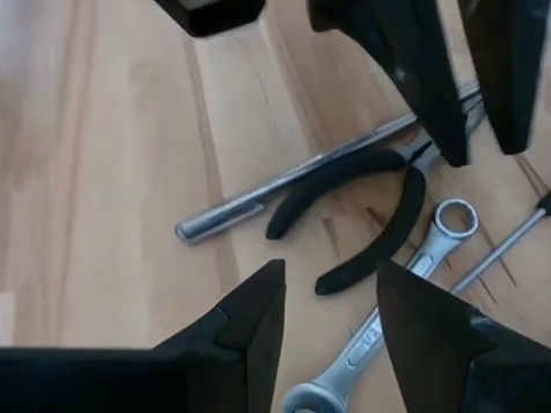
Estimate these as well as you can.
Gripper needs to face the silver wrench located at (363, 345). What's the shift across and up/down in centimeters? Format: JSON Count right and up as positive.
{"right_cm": 2, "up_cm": -5}

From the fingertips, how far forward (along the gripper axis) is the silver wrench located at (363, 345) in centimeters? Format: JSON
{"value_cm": 3}

